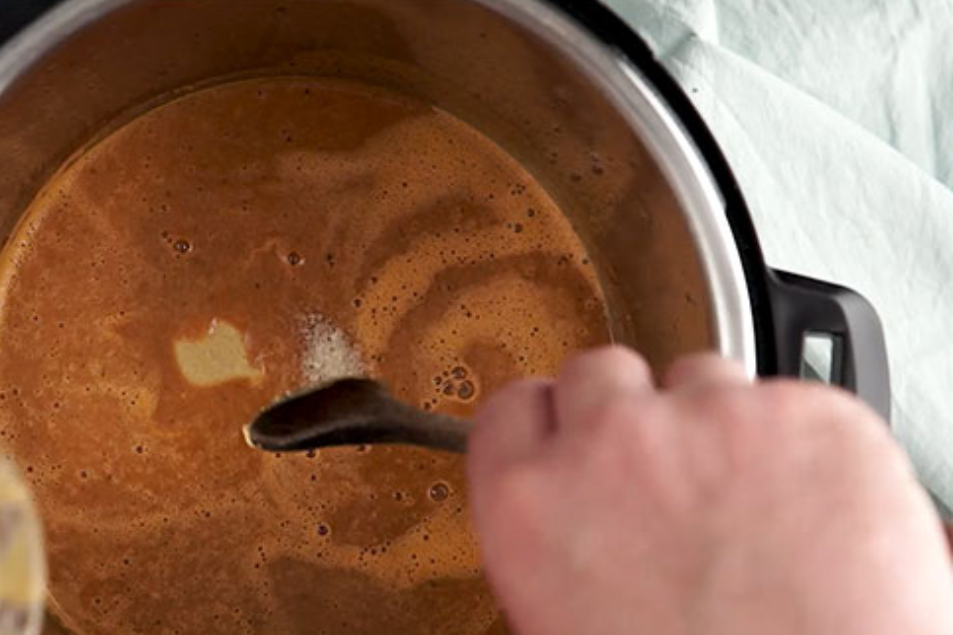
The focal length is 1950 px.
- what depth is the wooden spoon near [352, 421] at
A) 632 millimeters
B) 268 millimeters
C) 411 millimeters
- A
